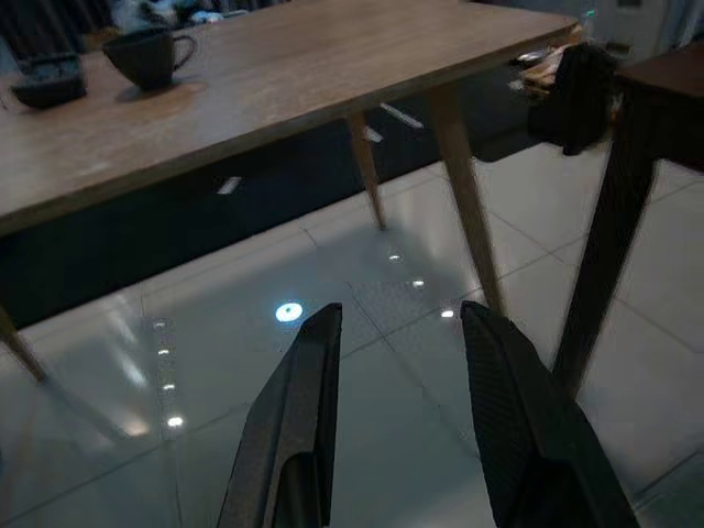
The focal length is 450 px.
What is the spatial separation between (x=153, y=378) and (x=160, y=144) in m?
0.844

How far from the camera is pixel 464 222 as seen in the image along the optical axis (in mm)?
774

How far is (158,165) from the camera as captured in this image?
1.490ft

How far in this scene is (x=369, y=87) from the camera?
54.3 centimetres

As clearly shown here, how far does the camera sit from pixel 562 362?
2.253 ft

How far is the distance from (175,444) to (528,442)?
1078 mm

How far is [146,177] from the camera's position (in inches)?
17.83

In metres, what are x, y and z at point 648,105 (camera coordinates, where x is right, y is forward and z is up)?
(0.274, 0.415, 0.142)

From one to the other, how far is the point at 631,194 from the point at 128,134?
1.908 ft

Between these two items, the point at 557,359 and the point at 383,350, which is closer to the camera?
the point at 557,359

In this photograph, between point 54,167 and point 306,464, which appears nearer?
point 306,464

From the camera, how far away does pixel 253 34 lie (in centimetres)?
88.0

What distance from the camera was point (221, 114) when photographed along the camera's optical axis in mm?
543

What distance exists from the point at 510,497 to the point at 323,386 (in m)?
0.036

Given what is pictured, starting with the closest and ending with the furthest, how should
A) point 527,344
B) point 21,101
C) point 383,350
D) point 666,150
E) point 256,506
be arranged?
point 256,506
point 527,344
point 666,150
point 21,101
point 383,350

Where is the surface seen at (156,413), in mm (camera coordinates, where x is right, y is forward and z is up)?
(-471, 1061, -370)

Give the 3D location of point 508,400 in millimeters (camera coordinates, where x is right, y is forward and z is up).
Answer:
(27, 79, -25)

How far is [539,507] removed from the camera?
0.234 feet

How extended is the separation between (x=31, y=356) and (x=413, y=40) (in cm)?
118.0

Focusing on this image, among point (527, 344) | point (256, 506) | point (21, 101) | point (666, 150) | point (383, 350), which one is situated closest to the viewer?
point (256, 506)

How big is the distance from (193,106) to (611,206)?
0.527 metres

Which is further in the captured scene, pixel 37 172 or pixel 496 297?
pixel 496 297

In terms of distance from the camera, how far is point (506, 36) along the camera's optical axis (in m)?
0.615
